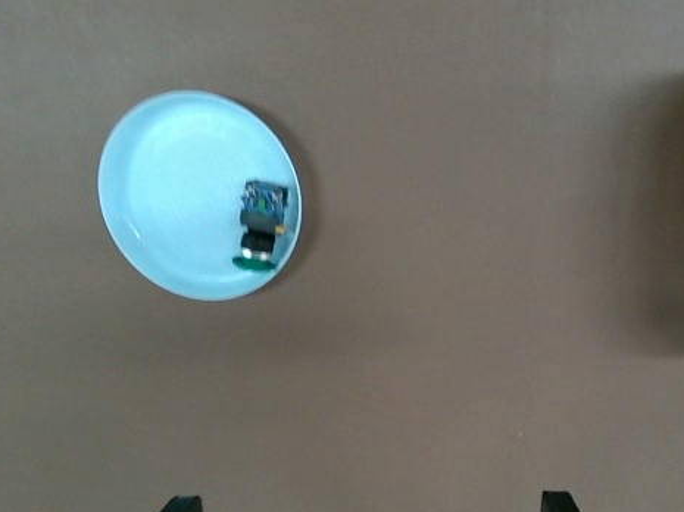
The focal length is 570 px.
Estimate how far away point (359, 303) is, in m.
0.547
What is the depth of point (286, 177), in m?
0.510
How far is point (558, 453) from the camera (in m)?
0.583
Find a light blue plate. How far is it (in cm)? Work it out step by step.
Location: (180, 156)
Opposite edges: (200, 91), (200, 299)
Size in pixels = 299 - 91 = 208 px
True size ≈ 18.7 cm
Distance from the camera = focal length * true size / size in pixels = 570 * 18.7 / 208 = 51.2 cm
